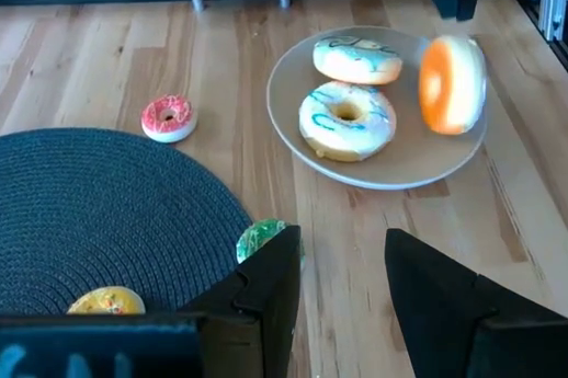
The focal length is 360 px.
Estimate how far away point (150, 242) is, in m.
0.27
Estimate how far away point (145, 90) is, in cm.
36.4
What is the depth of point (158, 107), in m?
0.33
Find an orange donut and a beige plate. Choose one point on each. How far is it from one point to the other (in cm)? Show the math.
Orange donut: pixel (450, 84), depth ≈ 28.7 cm
Beige plate: pixel (295, 127), depth ≈ 31.5 cm
Gap in the image plane ≈ 13.1 cm
Depth gap = 31.5 - 28.7 = 2.8 cm
Total distance = sqrt(gap in the image plane^2 + depth gap^2) = sqrt(13.1^2 + 2.8^2) = 13.4 cm
